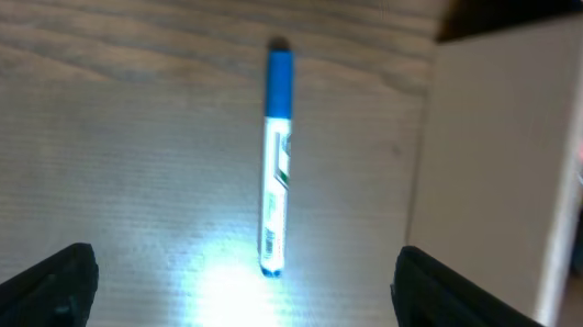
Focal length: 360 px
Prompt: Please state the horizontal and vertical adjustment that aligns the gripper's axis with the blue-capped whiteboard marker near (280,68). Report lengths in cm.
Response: 2.3 right / 1.8 up

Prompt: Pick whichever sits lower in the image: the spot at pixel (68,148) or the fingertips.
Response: the fingertips

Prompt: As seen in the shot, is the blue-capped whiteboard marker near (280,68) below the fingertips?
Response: no

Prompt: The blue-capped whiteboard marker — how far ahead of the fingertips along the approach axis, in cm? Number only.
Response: 13.3

